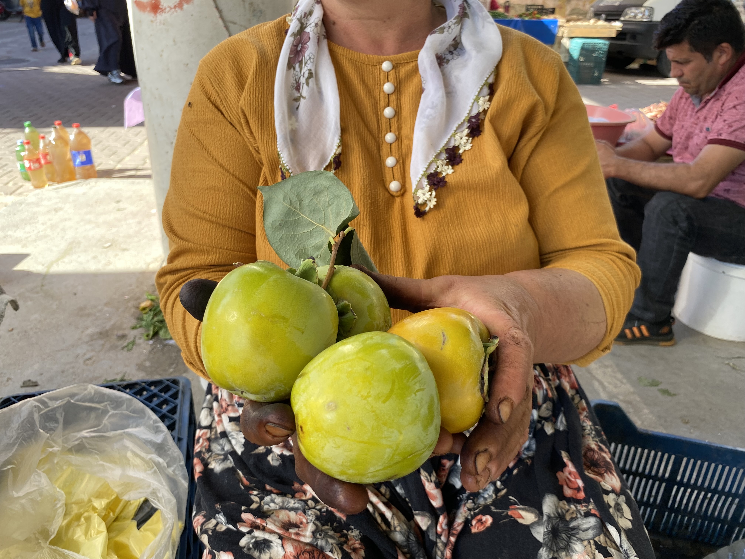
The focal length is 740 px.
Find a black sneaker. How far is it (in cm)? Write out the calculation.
Pixel: (646, 332)
Opposite edges: (619, 332), (673, 332)
Apparent size = 673 − 619 = 54 px
Actual size ≈ 17.0 cm
Depth = focal length × actual size ÷ apparent size = 740 × 17.0 ÷ 54 = 233.0 cm
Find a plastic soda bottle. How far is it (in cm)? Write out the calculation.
Pixel: (61, 153)
Opposite edges: (56, 120), (65, 182)
Apparent size = √((65 − 56)² + (182 − 120)²) = 63 px
Actual size ≈ 28.9 cm
Depth = focal length × actual size ÷ apparent size = 740 × 28.9 ÷ 63 = 339.5 cm
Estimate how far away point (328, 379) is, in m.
1.14
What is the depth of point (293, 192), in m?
1.27
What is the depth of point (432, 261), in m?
1.47
